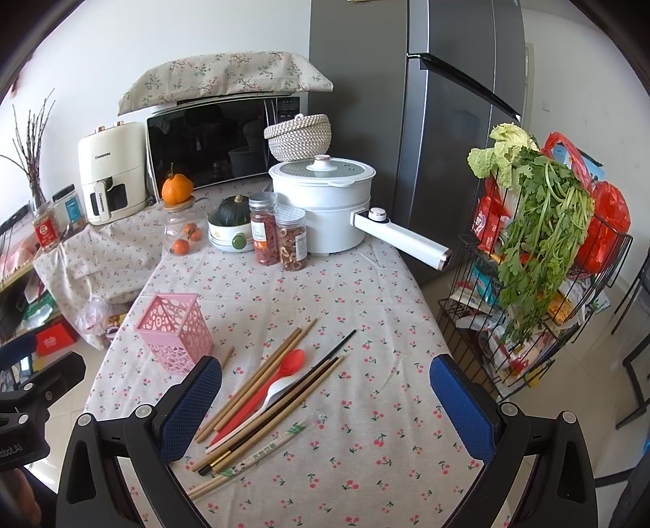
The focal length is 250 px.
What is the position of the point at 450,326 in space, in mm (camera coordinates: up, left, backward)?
(-100, -304, -558)

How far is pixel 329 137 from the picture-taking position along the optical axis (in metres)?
0.54

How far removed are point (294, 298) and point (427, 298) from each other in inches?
24.69

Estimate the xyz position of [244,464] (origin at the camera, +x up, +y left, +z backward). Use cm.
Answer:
(-20.2, 9.3, -21.9)

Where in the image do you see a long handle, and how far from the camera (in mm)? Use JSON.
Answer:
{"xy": [401, 239], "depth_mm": 435}

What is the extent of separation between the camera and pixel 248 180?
2.335ft

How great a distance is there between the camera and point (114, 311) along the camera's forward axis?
584 millimetres

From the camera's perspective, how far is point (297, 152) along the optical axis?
0.53m

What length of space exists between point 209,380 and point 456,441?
0.967 feet

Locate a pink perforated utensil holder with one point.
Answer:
(176, 332)

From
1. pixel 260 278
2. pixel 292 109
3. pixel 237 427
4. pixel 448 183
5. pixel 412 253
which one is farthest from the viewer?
pixel 448 183

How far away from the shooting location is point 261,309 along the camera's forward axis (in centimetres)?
42.7

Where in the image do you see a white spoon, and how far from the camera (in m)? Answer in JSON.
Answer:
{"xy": [268, 401], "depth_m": 0.286}

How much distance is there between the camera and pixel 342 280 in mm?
495

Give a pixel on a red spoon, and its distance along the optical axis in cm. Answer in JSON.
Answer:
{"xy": [280, 375], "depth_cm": 32.1}

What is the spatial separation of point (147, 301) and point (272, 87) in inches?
24.37

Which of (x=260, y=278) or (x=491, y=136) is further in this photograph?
(x=260, y=278)

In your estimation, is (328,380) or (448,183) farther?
(448,183)

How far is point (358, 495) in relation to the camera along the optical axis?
197 millimetres

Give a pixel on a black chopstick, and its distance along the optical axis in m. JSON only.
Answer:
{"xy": [328, 357], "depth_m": 0.352}

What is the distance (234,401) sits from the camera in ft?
0.94

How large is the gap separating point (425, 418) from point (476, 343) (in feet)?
0.98
